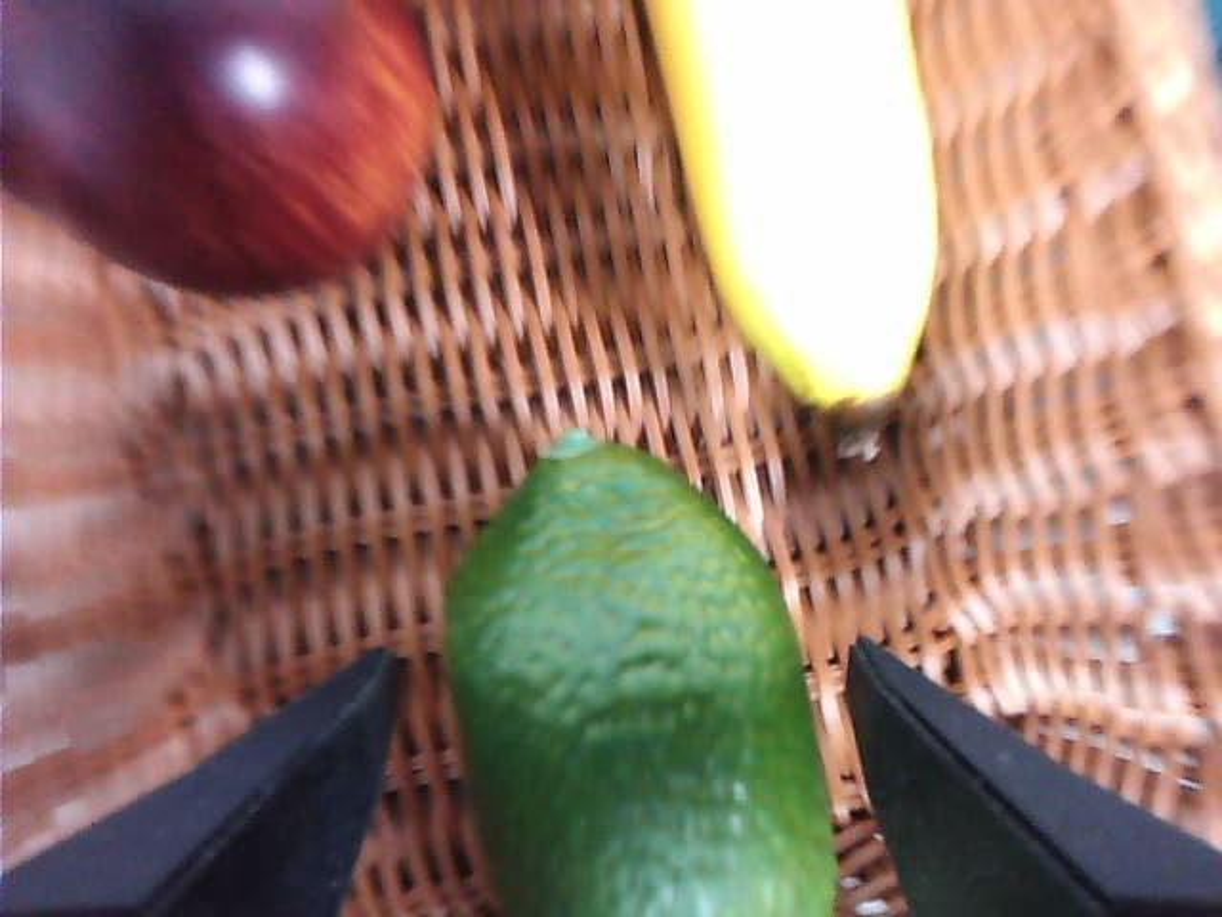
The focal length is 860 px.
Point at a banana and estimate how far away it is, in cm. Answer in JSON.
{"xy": [802, 172], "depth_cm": 13.2}
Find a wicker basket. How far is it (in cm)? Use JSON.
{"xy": [1070, 480], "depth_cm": 13.7}
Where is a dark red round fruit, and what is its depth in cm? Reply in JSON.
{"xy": [212, 134], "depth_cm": 10.9}
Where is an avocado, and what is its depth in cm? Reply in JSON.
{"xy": [631, 709], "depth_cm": 10.3}
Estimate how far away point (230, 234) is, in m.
0.12
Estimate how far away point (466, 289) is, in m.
0.17
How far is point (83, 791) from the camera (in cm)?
12.7
